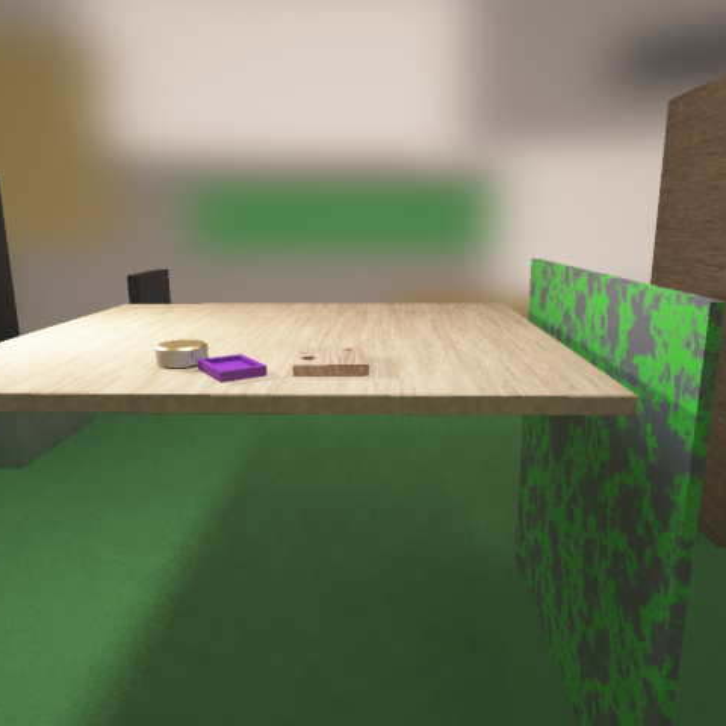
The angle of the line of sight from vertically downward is 77°.
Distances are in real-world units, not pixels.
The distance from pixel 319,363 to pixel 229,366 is 15.1 cm.
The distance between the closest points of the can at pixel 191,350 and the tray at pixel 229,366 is 1.2 cm.
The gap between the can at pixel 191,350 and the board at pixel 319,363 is 15.4 cm.
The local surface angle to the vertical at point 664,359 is 0°.
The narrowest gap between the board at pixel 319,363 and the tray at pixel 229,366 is 4.1 cm.
